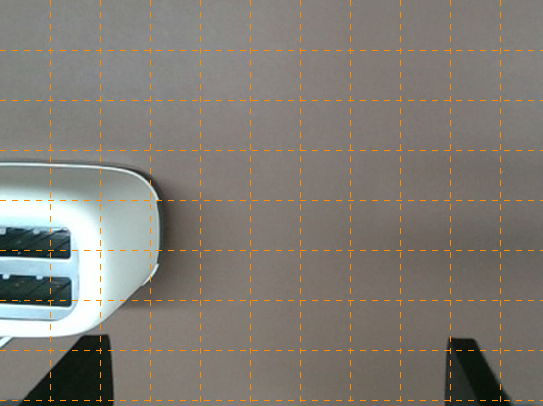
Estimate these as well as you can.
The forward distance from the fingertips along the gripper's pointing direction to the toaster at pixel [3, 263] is 13 in.
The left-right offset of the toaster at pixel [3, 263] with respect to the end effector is 10 in to the left.
